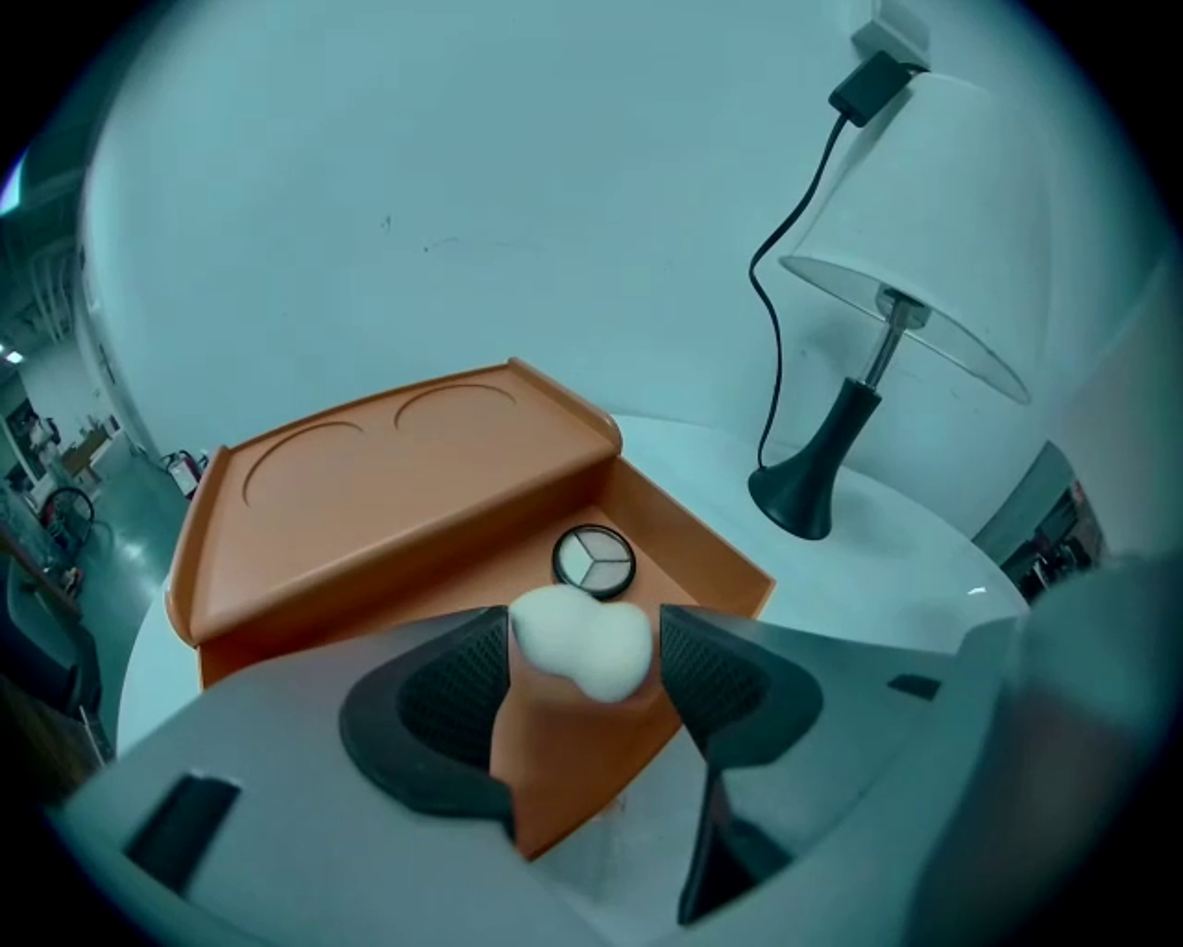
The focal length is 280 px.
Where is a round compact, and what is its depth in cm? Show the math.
Location: (596, 557)
Edge pixels: (558, 543), (633, 577)
Span in pixels = √((633 - 558)² + (577 - 543)²) = 82 px
Real span ≈ 4.9 cm
Depth = focal length · real span / span in pixels = 280 · 4.9 / 82 = 16.7 cm
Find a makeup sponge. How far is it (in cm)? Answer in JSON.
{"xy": [583, 642], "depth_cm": 8.7}
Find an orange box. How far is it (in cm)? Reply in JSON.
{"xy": [723, 557], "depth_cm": 13.8}
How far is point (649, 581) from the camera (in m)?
0.167
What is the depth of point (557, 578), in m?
0.153
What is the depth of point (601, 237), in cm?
22.6
